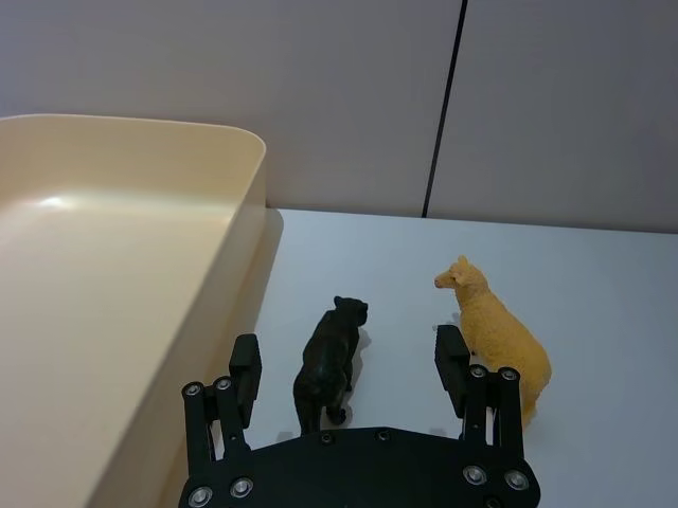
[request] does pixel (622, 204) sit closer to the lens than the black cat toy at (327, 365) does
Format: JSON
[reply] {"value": false}
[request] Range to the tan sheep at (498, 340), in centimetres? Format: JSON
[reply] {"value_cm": 22.3}
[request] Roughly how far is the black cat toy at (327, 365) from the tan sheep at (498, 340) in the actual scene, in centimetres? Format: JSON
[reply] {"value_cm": 9.3}
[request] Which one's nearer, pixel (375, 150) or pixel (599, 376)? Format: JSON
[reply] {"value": "pixel (599, 376)"}
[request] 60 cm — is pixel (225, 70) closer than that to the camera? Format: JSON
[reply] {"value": true}
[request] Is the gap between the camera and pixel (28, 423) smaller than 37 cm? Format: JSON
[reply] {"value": true}
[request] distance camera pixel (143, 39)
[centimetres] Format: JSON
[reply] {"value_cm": 33.0}
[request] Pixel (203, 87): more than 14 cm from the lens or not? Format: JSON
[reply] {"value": true}
